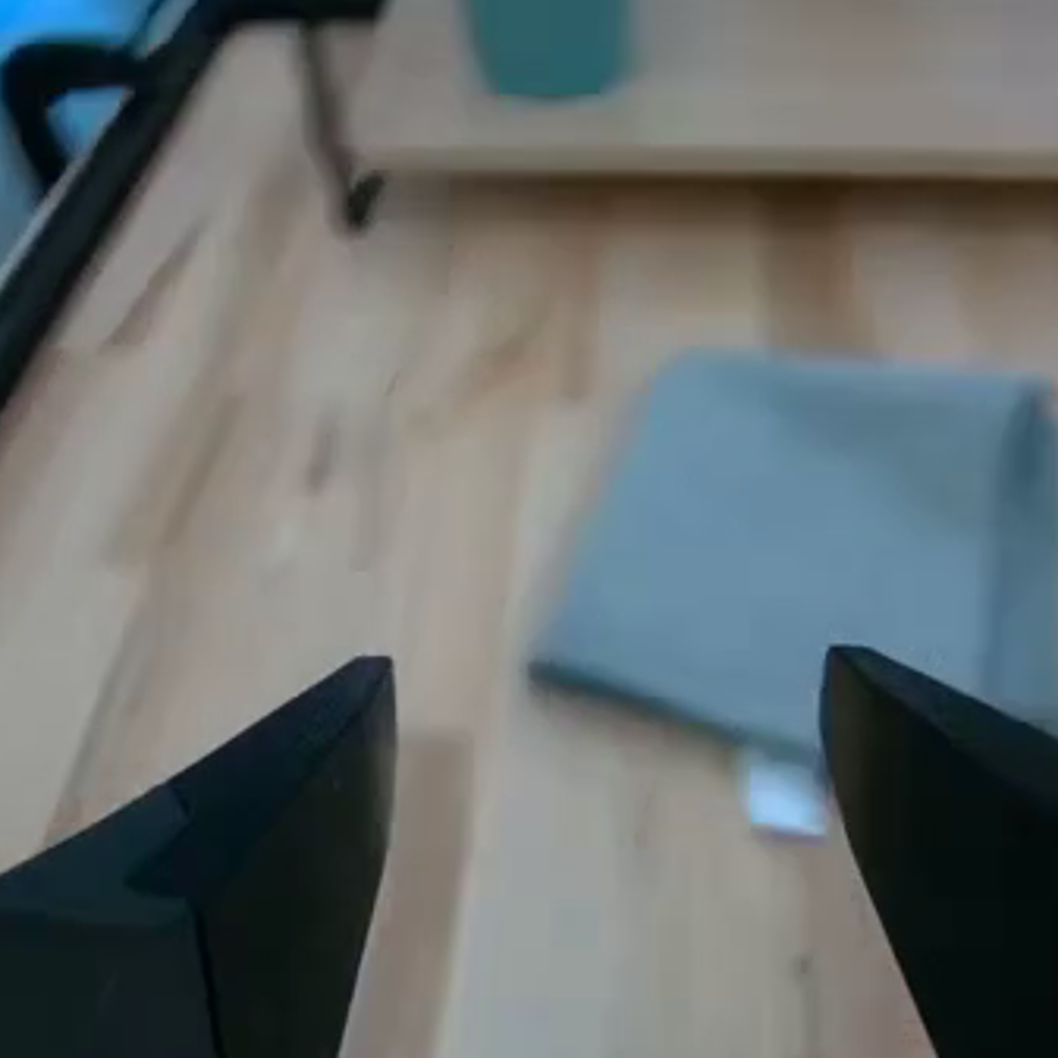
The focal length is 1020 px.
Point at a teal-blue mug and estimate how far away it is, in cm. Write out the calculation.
Location: (532, 58)
Edges: (472, 21), (629, 21)
Apparent span = 629 − 472 = 157 px
True span ≈ 7.0 cm
Depth = focal length × true span ÷ apparent span = 1020 × 7.0 ÷ 157 = 45.5 cm
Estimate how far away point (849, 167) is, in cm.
44.0
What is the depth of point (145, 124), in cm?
55.2
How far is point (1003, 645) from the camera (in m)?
0.32
